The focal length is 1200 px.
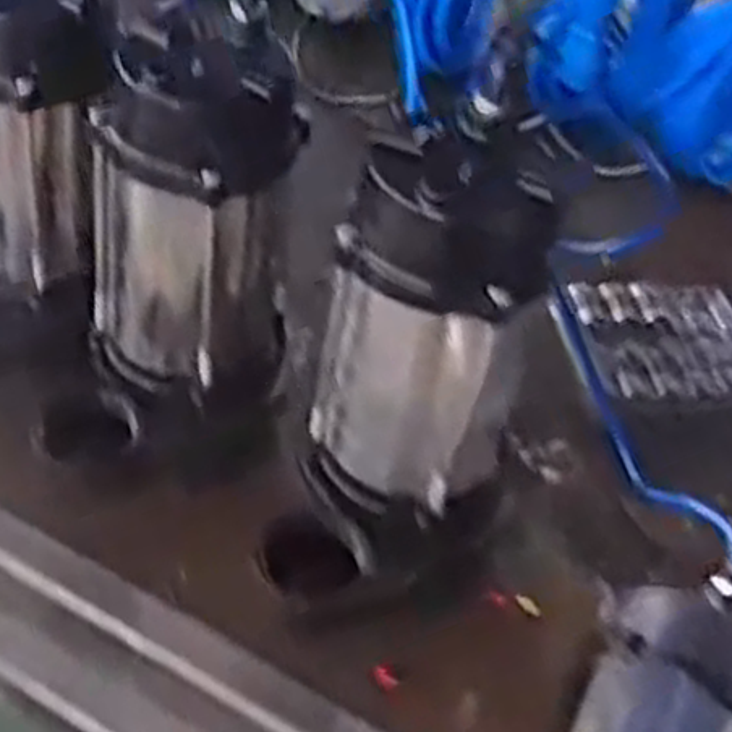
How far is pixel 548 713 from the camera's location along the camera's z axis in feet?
2.673

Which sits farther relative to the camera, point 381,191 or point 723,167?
point 723,167

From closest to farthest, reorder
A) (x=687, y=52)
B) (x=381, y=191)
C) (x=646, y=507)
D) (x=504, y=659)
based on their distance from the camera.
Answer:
1. (x=381, y=191)
2. (x=687, y=52)
3. (x=504, y=659)
4. (x=646, y=507)

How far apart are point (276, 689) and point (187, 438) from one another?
18.0cm

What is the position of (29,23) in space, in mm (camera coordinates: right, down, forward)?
(-218, -221, 743)

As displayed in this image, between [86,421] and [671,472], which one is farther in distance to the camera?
[671,472]

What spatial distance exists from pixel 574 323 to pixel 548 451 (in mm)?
122

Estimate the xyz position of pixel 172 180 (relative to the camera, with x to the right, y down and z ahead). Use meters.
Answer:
(-0.120, -0.115, 0.724)

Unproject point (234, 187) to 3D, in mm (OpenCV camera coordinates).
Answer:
(-85, -115, 755)

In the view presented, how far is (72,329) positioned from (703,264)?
0.631 metres

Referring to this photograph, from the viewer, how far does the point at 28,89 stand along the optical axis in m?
0.754

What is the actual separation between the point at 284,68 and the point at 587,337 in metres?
0.445

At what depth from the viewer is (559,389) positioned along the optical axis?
1.039 meters

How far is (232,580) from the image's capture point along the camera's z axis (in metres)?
0.860

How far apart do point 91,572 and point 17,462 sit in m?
0.093

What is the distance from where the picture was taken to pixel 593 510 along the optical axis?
97.1 cm

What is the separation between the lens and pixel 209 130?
2.364ft

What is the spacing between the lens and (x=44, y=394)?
0.825m

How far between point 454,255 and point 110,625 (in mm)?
355

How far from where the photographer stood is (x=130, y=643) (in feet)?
2.696

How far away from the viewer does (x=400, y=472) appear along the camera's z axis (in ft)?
2.637

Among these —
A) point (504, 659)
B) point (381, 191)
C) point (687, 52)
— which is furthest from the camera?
point (504, 659)

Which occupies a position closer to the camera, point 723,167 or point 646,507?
point 723,167
